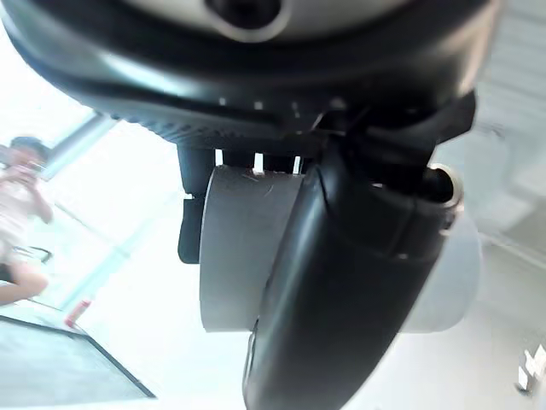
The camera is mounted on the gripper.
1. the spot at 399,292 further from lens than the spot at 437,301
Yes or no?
No
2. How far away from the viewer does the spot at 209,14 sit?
Approx. 4.1 centimeters
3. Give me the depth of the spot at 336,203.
Approx. 5.3 centimeters
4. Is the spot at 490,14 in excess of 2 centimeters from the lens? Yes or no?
Yes
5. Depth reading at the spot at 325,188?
Approx. 5.4 centimeters
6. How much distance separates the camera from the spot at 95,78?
Approx. 4.6 centimeters
